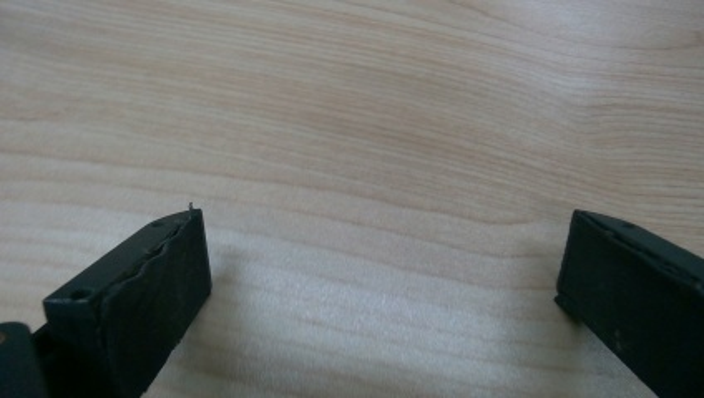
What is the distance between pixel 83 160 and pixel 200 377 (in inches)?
3.11

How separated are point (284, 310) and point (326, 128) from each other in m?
0.059

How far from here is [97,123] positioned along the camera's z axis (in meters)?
0.121

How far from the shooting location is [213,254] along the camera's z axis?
0.100 meters

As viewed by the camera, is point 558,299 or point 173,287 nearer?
point 173,287

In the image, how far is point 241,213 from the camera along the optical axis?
0.106m

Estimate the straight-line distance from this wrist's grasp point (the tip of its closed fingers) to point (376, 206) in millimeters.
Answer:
8

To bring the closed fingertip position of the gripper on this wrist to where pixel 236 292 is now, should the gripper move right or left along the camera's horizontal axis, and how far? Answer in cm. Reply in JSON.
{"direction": "left", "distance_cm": 3.9}

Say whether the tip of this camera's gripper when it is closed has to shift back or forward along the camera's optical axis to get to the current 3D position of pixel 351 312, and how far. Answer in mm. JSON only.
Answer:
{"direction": "back", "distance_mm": 20}

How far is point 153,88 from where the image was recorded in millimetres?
128

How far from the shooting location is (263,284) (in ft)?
0.315

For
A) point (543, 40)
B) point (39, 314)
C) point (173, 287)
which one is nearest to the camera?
point (173, 287)

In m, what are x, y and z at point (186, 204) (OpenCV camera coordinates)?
(-0.049, 0.002, 0.107)

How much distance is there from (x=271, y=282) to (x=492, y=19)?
132 mm

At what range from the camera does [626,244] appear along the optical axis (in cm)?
6.8

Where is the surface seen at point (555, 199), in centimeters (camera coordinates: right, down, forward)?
(6.1, 0.0, 10.7)

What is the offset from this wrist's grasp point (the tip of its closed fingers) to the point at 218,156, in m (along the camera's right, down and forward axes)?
(-0.051, -0.020, 0.002)

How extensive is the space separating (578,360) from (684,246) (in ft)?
0.158

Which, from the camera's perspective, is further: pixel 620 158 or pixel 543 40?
pixel 543 40

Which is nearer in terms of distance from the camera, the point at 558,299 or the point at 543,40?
the point at 558,299

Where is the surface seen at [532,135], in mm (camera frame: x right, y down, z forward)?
(59, -21, 118)

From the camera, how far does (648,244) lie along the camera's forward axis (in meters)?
0.066

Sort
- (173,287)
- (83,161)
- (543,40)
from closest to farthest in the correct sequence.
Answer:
(173,287) → (83,161) → (543,40)

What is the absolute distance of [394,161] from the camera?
114 mm

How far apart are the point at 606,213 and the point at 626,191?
11 mm

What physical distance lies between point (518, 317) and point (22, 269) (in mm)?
134

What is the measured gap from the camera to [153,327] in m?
0.064
